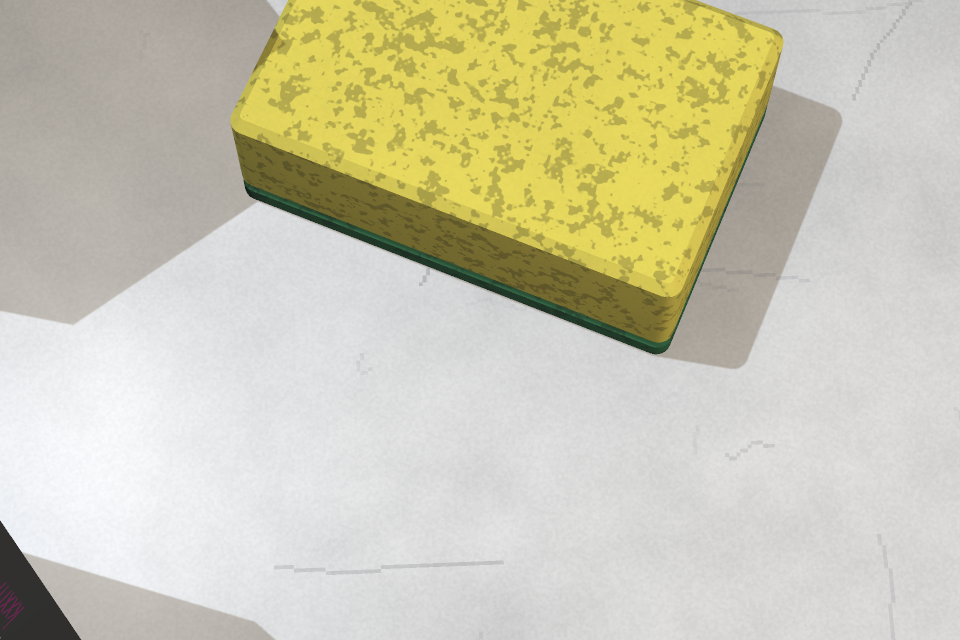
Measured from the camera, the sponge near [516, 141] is 18.4 inches away.
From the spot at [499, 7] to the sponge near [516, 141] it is 1.1 inches.
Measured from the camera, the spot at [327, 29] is 18.7 inches away.
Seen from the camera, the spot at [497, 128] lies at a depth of 18.4 inches.
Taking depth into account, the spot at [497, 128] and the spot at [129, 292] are 3.3 inches apart.
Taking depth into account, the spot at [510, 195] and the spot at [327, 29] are 1.9 inches apart.
